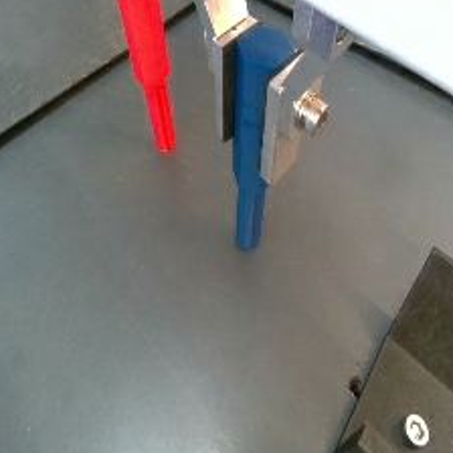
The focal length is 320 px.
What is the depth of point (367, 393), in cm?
14.9
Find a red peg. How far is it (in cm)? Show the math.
Pixel: (144, 47)
Opposite edges: (130, 52), (164, 44)
Span in pixels = sqrt((164 - 130)^2 + (52 - 44)^2) = 35 px
Real span: about 2.0 cm
Distance = focal length * real span / span in pixels = 320 * 2.0 / 35 = 18.3 cm
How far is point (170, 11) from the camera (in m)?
0.32
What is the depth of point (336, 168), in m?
0.23
